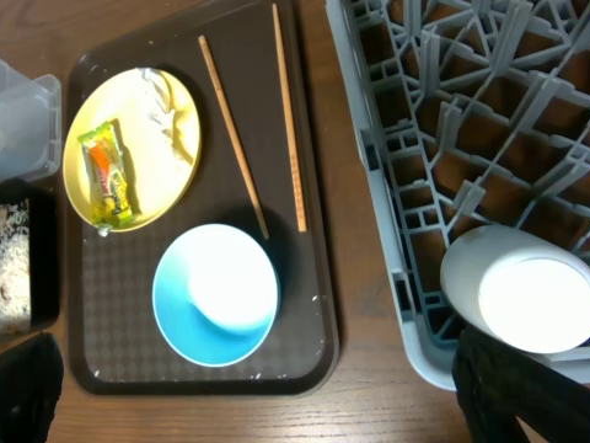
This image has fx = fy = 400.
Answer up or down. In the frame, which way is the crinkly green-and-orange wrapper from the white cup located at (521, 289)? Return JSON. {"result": "up"}
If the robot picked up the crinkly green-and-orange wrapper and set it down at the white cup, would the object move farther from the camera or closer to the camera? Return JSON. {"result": "closer"}
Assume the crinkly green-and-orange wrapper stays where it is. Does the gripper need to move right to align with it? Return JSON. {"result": false}
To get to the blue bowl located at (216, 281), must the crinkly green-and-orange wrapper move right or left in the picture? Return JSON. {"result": "right"}
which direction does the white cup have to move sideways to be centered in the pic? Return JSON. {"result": "left"}
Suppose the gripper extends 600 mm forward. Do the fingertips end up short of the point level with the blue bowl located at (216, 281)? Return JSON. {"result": false}
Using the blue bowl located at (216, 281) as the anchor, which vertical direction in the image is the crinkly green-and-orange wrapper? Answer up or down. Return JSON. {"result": "up"}
